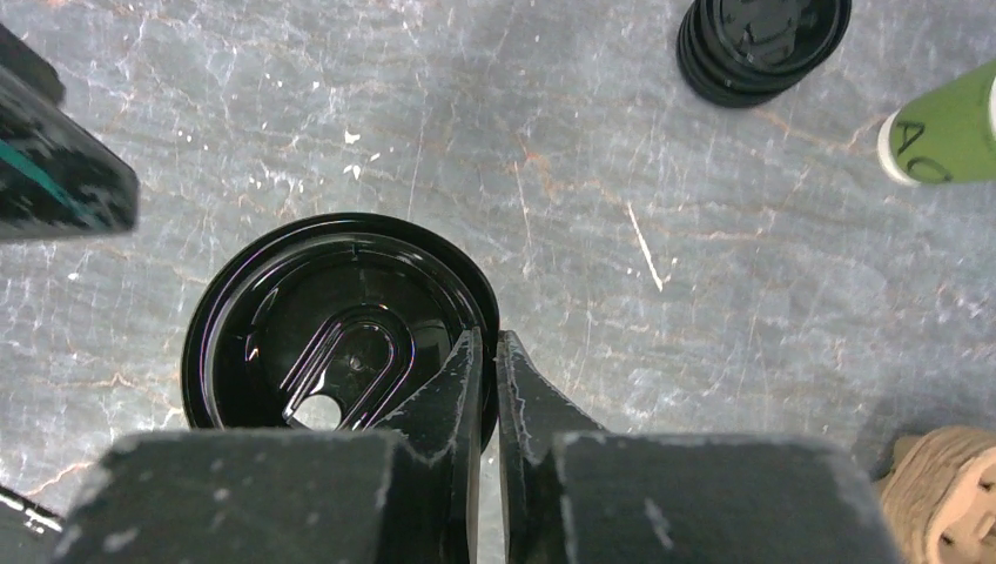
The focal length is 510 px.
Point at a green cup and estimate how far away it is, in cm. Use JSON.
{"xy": [935, 135], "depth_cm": 32.7}
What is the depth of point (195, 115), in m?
0.369
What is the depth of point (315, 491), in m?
0.031
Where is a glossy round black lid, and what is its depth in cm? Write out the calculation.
Pixel: (337, 310)
Edges: (193, 321), (497, 321)
Size in the image = 497 - 193 = 304 px
True size ≈ 8.2 cm
Depth = focal length · true size / size in the image = 510 · 8.2 / 304 = 13.8 cm
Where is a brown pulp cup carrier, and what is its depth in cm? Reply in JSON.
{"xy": [939, 492], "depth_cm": 31.5}
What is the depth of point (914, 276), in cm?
38.5
